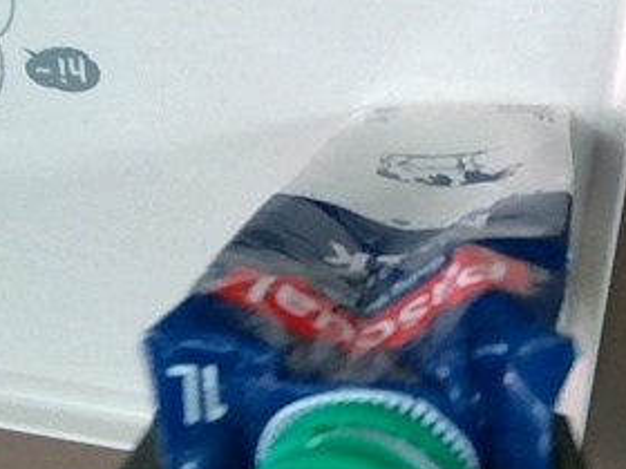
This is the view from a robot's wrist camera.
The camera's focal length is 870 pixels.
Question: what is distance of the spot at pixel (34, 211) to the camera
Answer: roughly 34.4 cm

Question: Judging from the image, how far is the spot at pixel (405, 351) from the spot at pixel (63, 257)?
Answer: roughly 24.3 cm

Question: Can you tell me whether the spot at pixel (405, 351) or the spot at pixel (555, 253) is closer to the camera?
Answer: the spot at pixel (405, 351)

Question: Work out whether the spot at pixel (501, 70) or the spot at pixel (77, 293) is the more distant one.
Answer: the spot at pixel (77, 293)

